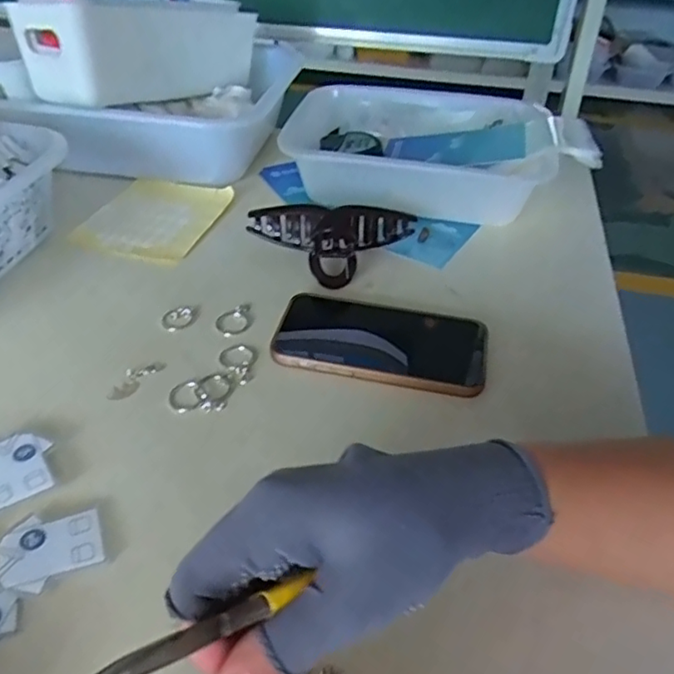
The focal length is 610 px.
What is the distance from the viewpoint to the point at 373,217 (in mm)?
536

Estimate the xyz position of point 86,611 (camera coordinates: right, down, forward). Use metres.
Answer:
(-0.119, 0.130, 0.291)

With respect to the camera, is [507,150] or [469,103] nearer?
[507,150]

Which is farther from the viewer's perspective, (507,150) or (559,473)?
(507,150)

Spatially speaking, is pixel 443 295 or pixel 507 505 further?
pixel 443 295

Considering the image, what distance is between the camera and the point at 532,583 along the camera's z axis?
280 mm

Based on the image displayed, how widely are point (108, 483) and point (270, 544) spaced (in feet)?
0.575

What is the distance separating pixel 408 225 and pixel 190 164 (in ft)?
0.764

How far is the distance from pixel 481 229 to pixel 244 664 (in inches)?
18.48

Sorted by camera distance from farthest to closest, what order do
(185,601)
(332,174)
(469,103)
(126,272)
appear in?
1. (469,103)
2. (332,174)
3. (126,272)
4. (185,601)

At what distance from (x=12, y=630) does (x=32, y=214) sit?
335 mm

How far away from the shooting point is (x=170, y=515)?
0.335m

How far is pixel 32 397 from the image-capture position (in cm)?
39.3

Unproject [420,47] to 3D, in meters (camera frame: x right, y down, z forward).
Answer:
(0.133, -0.461, 0.973)

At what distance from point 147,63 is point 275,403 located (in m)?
0.409

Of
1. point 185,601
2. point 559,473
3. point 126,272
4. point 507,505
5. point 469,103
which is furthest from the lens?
point 469,103

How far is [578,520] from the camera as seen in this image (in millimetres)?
280

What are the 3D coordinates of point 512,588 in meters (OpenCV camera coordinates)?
(0.080, 0.114, 0.278)

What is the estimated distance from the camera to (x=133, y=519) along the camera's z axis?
33.0cm

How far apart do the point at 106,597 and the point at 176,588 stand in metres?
0.109

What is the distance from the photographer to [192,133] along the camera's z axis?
57.7 centimetres

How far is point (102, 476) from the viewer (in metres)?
0.351

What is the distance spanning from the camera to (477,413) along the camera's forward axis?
15.95 inches
